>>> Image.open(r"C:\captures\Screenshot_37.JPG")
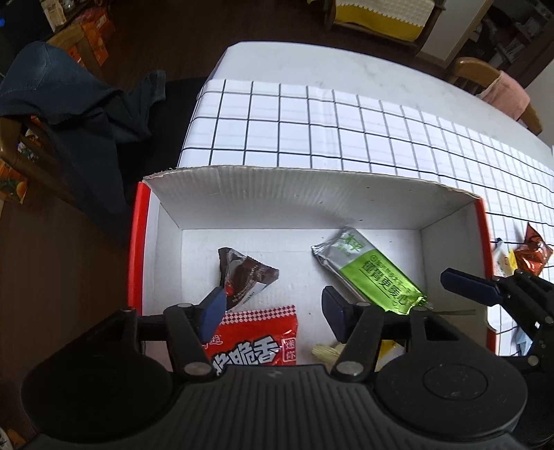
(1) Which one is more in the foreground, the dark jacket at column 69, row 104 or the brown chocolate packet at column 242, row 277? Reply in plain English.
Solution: The brown chocolate packet is closer to the camera.
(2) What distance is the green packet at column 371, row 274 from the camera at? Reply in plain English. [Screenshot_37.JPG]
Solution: 227 mm or so.
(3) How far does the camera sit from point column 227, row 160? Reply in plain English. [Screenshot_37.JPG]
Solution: Estimated at 282 mm.
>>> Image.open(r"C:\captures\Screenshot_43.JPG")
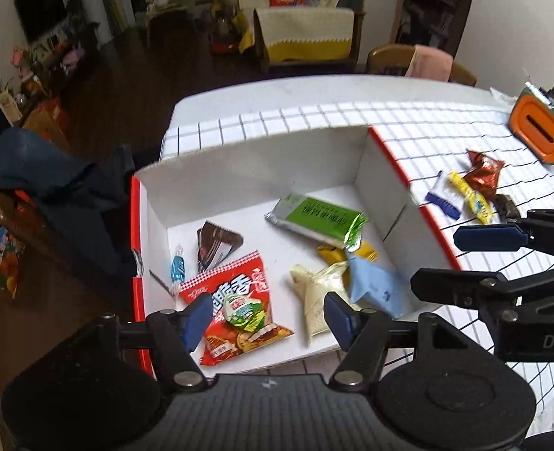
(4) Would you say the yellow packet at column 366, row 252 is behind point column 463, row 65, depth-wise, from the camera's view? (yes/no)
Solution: no
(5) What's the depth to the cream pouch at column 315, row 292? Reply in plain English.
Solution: The cream pouch at column 315, row 292 sits about 258 mm away.
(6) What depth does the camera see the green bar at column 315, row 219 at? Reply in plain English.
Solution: It's about 315 mm away.
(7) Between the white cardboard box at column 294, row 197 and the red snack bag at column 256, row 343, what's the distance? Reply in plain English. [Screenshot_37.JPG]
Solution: Somewhere around 124 mm.
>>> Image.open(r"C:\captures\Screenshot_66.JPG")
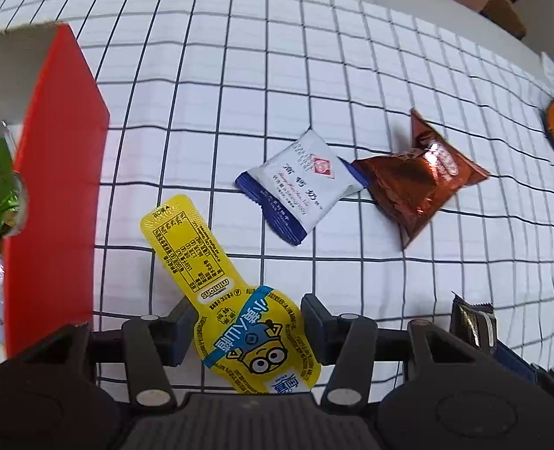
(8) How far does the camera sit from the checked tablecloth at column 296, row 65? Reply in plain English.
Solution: I'd estimate 284 mm.
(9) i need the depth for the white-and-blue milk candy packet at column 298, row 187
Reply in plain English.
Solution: It's about 254 mm away.
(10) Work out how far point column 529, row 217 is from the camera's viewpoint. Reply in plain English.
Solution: About 320 mm.
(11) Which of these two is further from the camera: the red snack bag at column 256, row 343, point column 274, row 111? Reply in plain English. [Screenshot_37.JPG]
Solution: Point column 274, row 111 is the more distant one.
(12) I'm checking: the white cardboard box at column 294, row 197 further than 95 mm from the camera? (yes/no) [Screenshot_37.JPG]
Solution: yes
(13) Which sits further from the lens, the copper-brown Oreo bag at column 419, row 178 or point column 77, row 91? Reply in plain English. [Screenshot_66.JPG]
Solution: The farther one is the copper-brown Oreo bag at column 419, row 178.
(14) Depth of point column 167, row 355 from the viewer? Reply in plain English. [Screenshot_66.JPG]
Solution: It's 97 mm away.
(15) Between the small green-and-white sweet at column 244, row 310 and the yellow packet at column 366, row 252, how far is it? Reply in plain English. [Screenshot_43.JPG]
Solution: I'd say 156 mm.
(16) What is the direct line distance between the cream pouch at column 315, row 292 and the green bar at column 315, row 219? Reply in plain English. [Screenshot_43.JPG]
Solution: It comes to 91 mm.
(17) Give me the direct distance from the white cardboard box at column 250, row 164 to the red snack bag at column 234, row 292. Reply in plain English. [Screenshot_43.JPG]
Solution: Around 142 mm.
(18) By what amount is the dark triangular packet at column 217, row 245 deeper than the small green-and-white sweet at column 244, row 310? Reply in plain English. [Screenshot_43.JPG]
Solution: I'd say 53 mm.
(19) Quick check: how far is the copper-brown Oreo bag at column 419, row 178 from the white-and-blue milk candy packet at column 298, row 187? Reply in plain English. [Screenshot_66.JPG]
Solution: About 102 mm apart.
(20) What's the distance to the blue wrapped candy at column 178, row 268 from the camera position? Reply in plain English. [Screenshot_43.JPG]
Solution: The blue wrapped candy at column 178, row 268 sits about 305 mm away.
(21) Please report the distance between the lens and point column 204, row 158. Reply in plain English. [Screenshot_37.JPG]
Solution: 279 mm or so.
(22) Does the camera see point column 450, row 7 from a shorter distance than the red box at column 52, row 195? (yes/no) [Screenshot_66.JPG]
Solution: no
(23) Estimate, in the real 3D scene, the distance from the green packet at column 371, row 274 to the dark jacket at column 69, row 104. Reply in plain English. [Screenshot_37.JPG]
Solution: Around 642 mm, point to point.
